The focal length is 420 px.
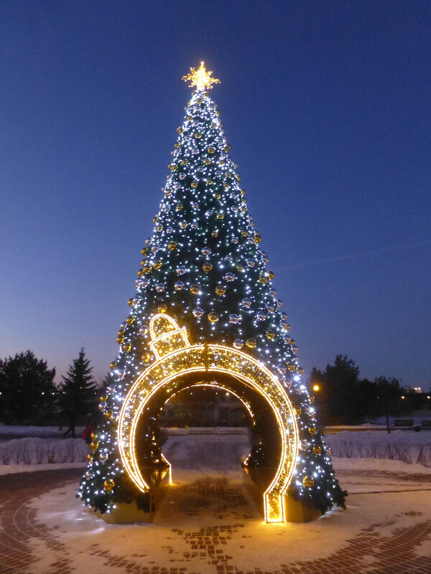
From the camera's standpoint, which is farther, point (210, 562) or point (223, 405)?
point (223, 405)

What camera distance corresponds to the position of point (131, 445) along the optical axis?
7.36 m

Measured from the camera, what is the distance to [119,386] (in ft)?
25.9

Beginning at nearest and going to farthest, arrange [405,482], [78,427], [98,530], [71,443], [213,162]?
[98,530] → [213,162] → [405,482] → [71,443] → [78,427]

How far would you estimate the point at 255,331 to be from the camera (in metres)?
8.06

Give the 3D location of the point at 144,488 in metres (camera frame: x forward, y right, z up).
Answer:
(7.32, -1.23, -3.52)

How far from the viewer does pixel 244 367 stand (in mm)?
7590

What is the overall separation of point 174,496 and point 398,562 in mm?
5664

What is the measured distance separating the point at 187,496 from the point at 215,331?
14.9ft

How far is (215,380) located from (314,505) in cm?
326

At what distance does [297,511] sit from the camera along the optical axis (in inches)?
290

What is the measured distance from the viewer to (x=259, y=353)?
25.9 ft

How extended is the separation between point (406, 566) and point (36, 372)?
49.4 metres

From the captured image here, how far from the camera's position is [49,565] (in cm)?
545

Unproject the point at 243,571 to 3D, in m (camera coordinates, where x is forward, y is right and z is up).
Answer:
(5.22, 0.35, -3.54)

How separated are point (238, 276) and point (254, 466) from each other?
5075 mm

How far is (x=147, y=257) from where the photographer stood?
8836 mm

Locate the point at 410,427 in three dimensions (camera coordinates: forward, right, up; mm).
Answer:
(32219, 14945, -10816)

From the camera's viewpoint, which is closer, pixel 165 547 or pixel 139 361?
pixel 165 547

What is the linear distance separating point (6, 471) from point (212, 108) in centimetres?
1258

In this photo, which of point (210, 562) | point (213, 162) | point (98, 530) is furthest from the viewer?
point (213, 162)

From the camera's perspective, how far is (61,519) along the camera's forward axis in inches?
299

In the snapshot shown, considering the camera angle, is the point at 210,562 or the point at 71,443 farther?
the point at 71,443
